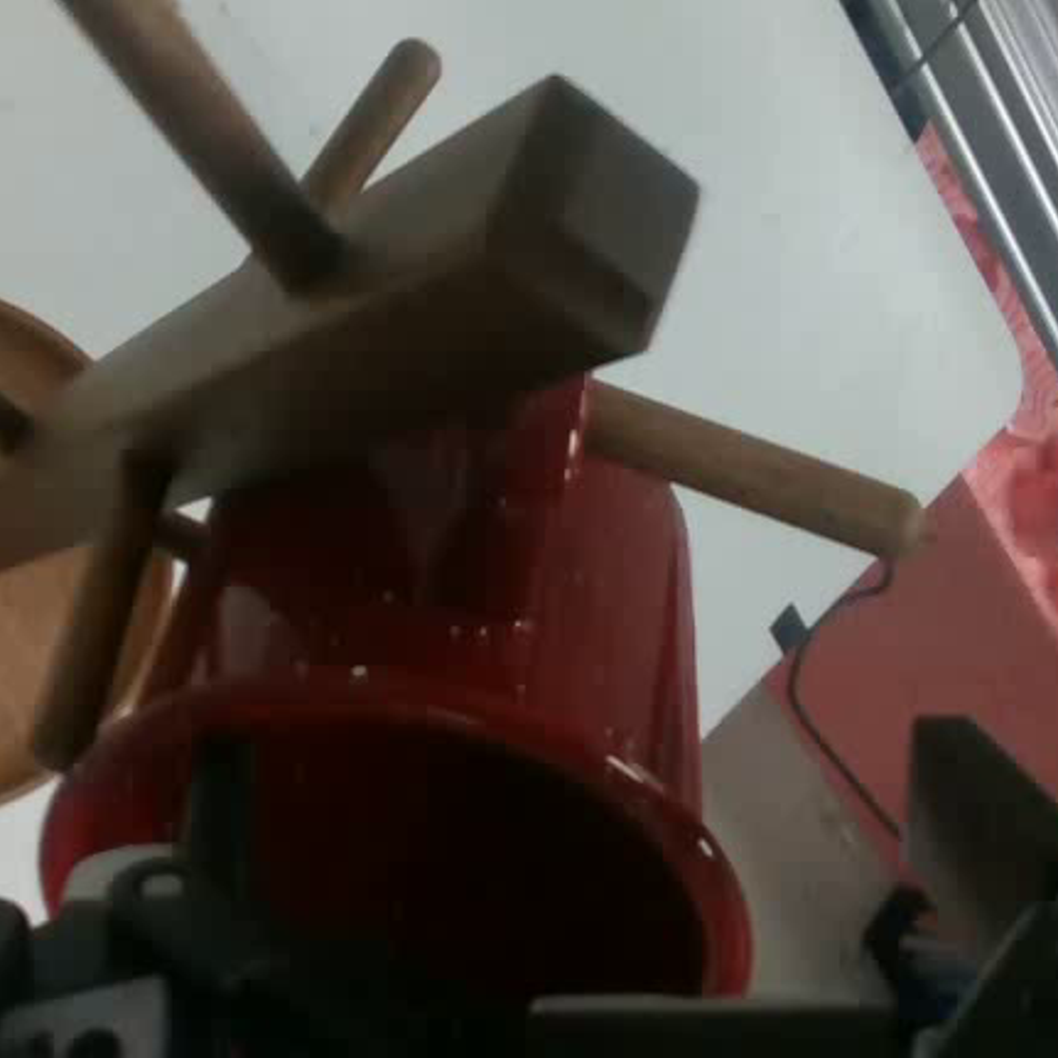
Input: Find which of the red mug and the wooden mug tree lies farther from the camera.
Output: the red mug
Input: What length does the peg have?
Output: 1.7 inches
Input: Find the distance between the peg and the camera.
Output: 7.5 inches
